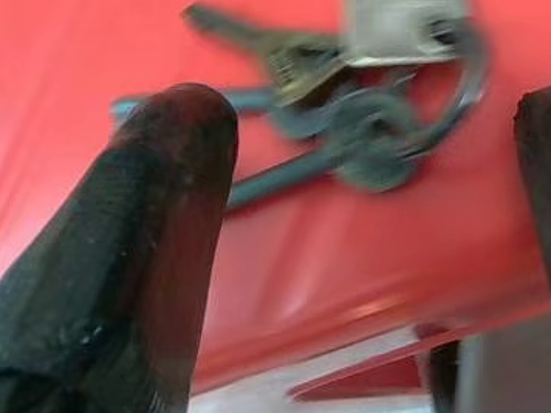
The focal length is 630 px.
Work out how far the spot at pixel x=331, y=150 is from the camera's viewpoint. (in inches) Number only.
4.4
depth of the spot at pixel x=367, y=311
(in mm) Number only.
112
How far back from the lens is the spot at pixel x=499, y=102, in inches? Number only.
4.0
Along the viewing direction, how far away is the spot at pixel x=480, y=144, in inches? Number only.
4.0
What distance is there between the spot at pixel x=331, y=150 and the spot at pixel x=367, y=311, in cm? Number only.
2.9
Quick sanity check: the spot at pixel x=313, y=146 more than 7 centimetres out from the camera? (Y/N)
Y
